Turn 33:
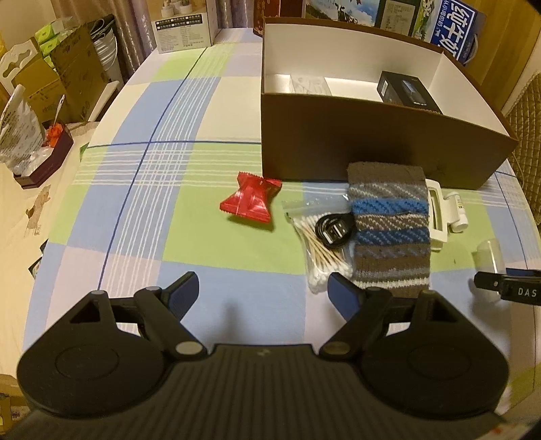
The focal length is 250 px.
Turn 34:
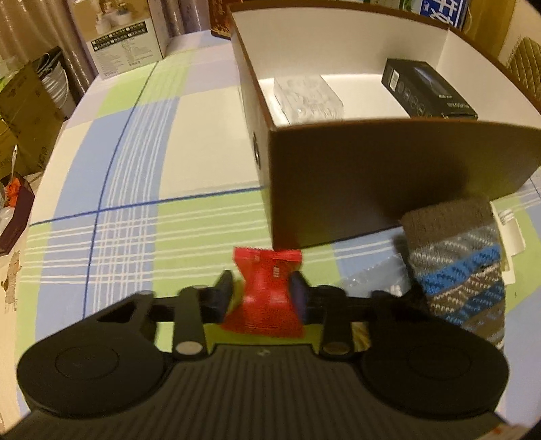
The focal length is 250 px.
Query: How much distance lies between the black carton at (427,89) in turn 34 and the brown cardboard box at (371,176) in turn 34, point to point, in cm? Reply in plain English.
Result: Around 22.1 centimeters, point to point.
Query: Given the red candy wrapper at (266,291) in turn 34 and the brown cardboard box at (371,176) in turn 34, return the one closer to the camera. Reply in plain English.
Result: It looks like the brown cardboard box is nearer.
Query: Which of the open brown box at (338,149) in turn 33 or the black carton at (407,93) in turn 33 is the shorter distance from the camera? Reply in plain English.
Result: The open brown box, by the look of it.
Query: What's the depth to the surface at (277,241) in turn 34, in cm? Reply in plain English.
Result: It's 17.0 centimeters away.
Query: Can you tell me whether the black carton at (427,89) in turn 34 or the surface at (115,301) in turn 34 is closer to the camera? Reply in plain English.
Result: Looks like the surface at (115,301) in turn 34.
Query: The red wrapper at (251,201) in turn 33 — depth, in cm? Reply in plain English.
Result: Estimated at 24.4 centimeters.
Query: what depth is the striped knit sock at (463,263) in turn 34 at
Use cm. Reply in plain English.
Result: It's roughly 12.8 centimeters from the lens.
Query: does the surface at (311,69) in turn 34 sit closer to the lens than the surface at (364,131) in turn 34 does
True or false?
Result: false
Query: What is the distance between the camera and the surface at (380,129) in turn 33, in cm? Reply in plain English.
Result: 21.2 centimeters.
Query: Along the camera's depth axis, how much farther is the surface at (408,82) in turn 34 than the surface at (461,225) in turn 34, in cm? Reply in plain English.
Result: It's 10.6 centimeters deeper.
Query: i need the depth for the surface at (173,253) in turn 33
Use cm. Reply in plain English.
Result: Its depth is about 24.8 centimeters.
